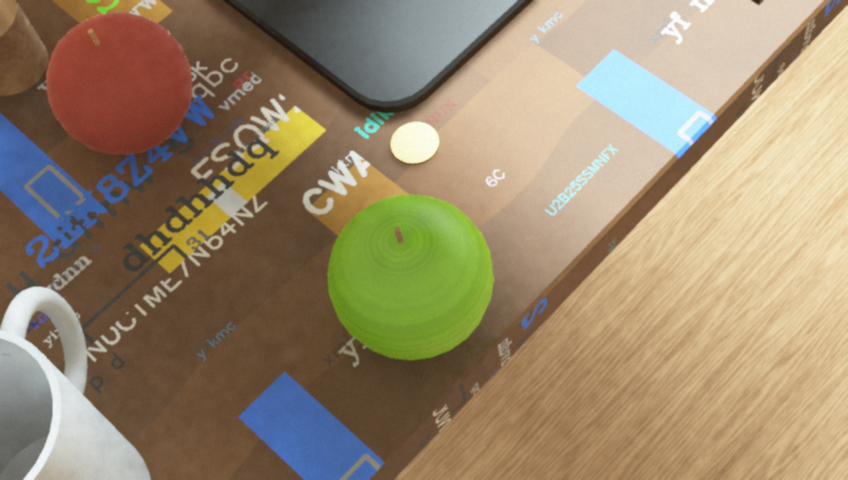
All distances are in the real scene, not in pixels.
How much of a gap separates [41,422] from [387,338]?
0.538 ft

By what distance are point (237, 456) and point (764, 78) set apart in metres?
0.32

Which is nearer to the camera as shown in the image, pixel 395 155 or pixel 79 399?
pixel 79 399

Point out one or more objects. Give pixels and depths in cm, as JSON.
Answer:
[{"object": "mug", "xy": [30, 404], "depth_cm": 54.4}]

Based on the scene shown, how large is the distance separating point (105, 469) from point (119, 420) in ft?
0.25

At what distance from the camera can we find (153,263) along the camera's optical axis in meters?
0.62

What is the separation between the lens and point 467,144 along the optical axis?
628 millimetres

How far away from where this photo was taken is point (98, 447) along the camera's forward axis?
0.50 metres

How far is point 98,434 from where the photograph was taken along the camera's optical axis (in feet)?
1.64

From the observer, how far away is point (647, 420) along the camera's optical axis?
1515 millimetres

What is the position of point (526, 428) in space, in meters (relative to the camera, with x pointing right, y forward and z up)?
(0.125, 1.528, -0.230)

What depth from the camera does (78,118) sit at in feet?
1.98

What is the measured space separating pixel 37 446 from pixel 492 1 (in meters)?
0.32

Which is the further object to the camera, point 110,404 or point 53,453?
point 110,404

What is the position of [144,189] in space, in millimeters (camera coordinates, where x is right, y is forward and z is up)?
(-143, 638, 26)

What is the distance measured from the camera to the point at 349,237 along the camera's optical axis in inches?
21.24

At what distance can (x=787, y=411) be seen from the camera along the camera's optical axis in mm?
1500
